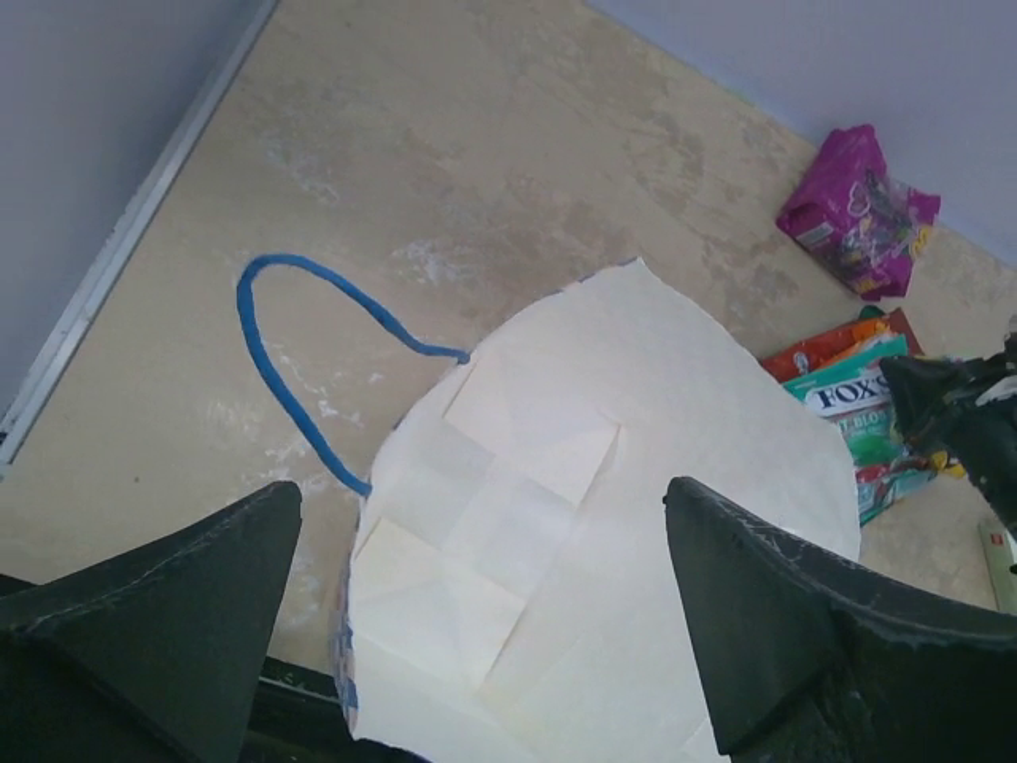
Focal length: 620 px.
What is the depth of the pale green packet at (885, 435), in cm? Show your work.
Real size: about 14.5 cm
Endpoints: (844, 361), (915, 489)
Size in pixels = sqrt((915 - 844)^2 + (489 - 361)^2) = 146 px
Depth = focal length * real size / size in pixels = 620 * 14.5 / 146 = 61.6 cm
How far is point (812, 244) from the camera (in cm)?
67.0
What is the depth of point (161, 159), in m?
0.515
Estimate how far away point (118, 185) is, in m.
0.484
